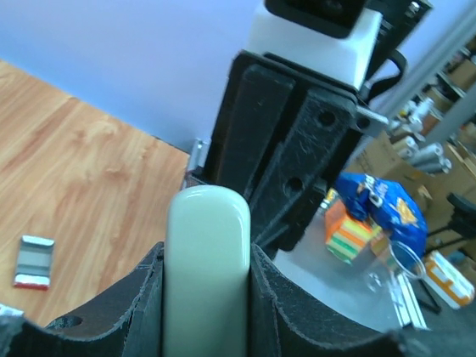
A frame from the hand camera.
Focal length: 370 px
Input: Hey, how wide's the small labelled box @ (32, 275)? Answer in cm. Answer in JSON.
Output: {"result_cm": 4}
